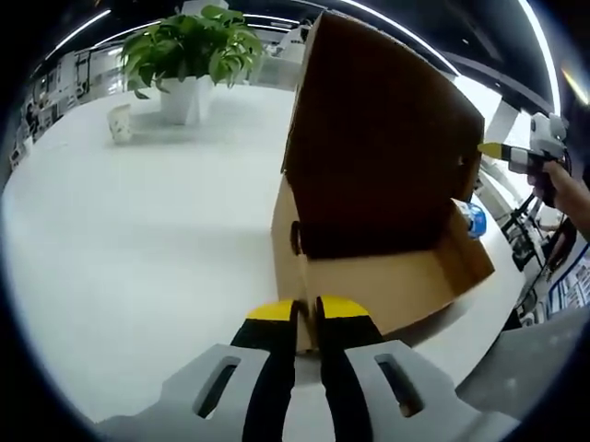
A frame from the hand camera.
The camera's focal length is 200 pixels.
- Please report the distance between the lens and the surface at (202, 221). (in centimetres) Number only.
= 22.2
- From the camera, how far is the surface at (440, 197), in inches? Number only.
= 10.0
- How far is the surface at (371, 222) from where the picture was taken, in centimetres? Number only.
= 24.6
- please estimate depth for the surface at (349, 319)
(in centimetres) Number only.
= 8.4
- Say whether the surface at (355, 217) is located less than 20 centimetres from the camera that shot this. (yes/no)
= No.
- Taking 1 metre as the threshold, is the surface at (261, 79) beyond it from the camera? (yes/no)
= Yes.
